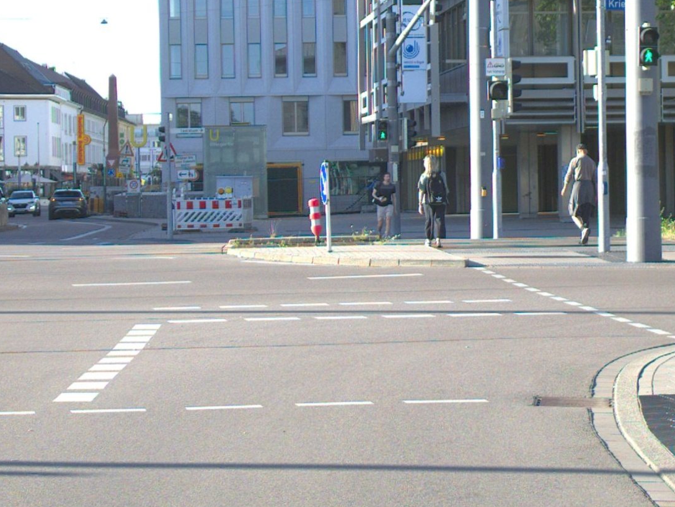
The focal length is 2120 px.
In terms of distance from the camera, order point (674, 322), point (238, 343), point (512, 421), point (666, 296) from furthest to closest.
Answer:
point (666, 296), point (674, 322), point (238, 343), point (512, 421)

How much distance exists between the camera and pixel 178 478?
10.3 m

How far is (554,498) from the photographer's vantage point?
9804 millimetres

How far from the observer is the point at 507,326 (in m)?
20.0

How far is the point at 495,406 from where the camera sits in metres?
13.4

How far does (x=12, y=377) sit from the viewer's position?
15.4 metres

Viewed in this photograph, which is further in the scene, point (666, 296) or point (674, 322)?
point (666, 296)

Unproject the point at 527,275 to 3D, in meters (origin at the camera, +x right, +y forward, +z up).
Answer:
(2.39, 26.75, -0.28)

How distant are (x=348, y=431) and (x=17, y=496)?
285cm

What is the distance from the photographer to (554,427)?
40.5 ft

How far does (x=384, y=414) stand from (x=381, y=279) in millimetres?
13684

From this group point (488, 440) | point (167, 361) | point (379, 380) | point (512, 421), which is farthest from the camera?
point (167, 361)

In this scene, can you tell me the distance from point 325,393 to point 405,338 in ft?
15.4

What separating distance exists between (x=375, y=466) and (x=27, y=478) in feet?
5.75

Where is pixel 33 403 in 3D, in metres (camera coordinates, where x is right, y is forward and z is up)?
(-1.96, 13.73, -0.95)

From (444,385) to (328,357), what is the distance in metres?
2.37

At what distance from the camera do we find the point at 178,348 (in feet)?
58.9

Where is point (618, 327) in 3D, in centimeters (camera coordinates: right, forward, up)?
(261, 1966, -68)

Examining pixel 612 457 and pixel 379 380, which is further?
pixel 379 380

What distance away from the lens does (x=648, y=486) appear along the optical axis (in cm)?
1028

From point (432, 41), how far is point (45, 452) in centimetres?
5606

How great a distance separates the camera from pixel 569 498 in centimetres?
977

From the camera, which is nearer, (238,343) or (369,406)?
(369,406)
